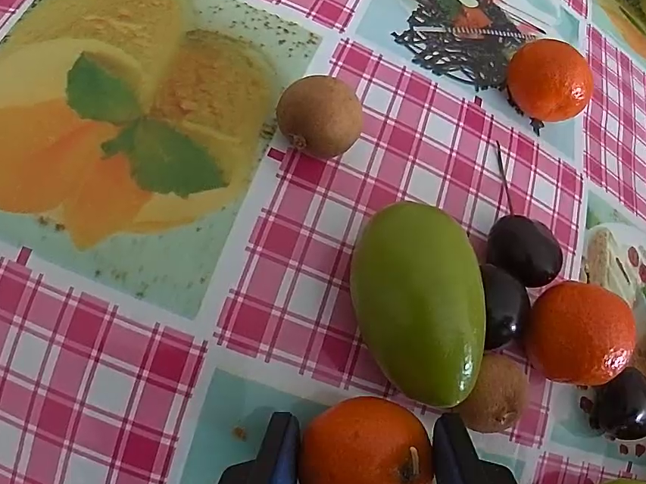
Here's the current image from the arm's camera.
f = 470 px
The green mango located at [416, 274] width (cm)? Number only. Answer: 3.5
need distance the round orange located at [365, 473] to the small brown fruit located at [319, 113]
(Unit: cm) Number only. Answer: 9.8
From the camera, how far is the small brown fruit located at [319, 113] (cm)? Number only. Answer: 12.5
What's the real length of the green mango located at [416, 274], longest dimension (cm)? Number only. Answer: 5.3
